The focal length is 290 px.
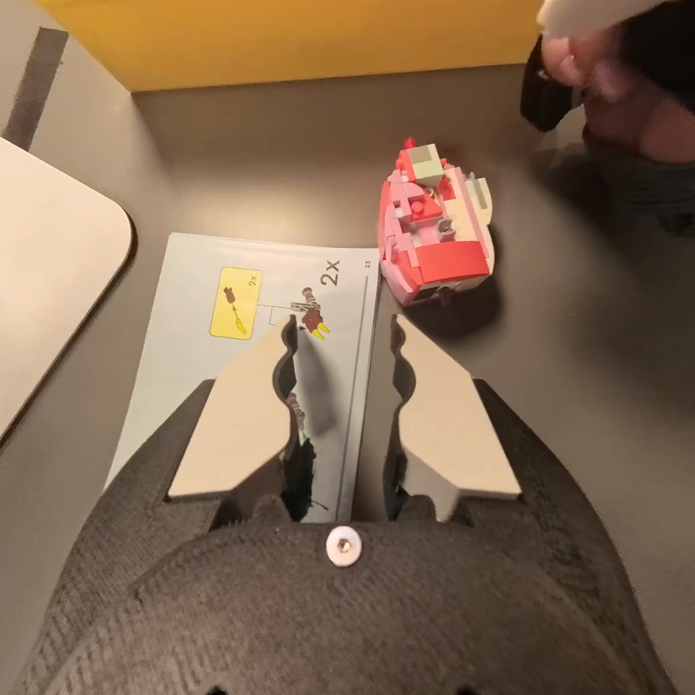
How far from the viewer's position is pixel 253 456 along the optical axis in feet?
0.227

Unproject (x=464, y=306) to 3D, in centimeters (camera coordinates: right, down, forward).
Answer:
(6.2, -2.1, 15.3)

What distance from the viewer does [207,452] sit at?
70 millimetres

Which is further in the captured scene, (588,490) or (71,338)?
(71,338)

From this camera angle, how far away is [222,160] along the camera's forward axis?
0.177 m

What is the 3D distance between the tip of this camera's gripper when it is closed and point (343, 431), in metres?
0.058

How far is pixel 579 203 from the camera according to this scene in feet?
0.513

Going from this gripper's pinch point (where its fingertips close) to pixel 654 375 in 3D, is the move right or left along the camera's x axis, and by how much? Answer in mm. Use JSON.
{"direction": "right", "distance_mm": 148}

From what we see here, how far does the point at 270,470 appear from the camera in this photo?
0.219ft

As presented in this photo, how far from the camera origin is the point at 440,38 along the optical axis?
15.4 centimetres

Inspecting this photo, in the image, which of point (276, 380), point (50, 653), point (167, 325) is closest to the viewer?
point (50, 653)

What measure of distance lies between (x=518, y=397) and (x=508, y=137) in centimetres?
14.5

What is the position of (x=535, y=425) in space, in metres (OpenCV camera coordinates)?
(0.092, 0.038, 0.142)

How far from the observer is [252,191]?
0.172 metres

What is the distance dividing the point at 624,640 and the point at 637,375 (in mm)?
143

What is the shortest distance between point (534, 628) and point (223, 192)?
8.36 inches

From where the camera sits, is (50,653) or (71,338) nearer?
(50,653)

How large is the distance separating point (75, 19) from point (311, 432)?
236 mm

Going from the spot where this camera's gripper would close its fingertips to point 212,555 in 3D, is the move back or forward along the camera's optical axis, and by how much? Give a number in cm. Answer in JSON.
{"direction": "back", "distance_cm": 10.3}

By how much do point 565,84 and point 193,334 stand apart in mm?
205

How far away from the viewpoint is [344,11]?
0.141 m

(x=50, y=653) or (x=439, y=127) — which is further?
(x=439, y=127)

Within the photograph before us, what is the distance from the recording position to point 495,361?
148 millimetres

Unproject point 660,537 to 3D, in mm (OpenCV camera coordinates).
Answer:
(140, 85, 131)

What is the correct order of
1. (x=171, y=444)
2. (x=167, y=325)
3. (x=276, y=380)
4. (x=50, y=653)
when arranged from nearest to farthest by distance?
(x=50, y=653) → (x=171, y=444) → (x=276, y=380) → (x=167, y=325)

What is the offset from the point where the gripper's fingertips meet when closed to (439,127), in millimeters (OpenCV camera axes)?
(53, -112, 17)

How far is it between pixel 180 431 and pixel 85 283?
0.153 metres
